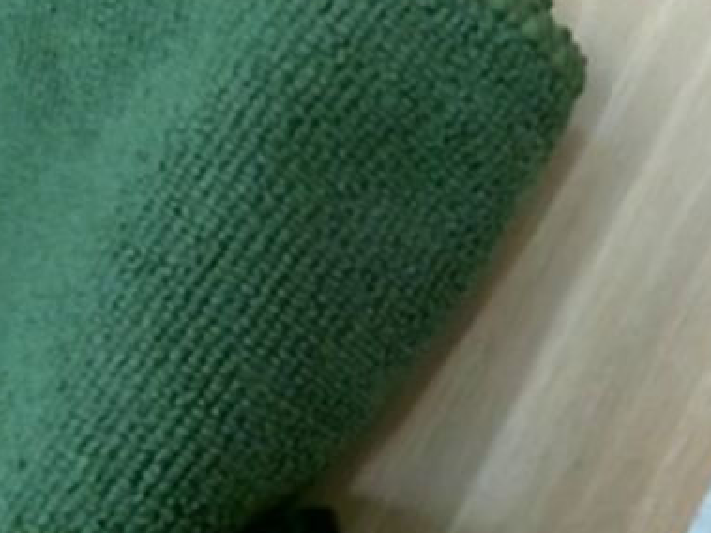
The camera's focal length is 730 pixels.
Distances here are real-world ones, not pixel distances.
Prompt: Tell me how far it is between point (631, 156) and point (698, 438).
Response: about 4.5 centimetres

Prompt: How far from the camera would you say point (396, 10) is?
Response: about 9.9 centimetres

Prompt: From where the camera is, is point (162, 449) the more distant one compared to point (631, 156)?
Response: no

